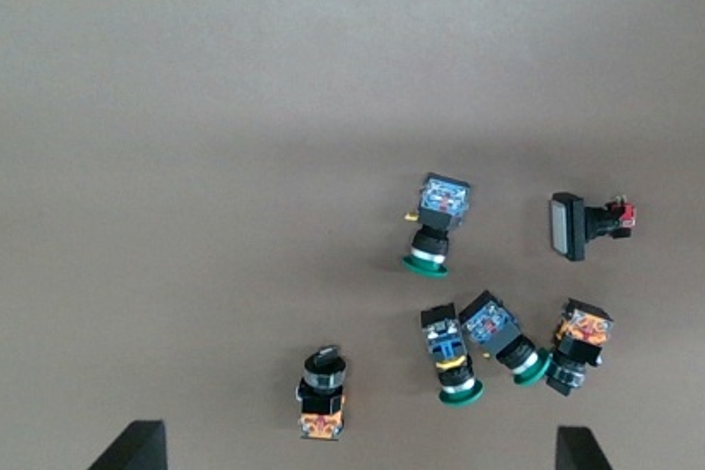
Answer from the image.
What's the sideways correction so the jaws line up with the green-capped push buttons seen at [449, 346]? (Unit: m) Round it. Digits only. Positive means right.
Answer: 0.04
Along the tool's pointing axis, how far past the tip is the green-capped push buttons seen at [449, 346]? (Unit: m) Round it. Digits only.
Answer: 0.35
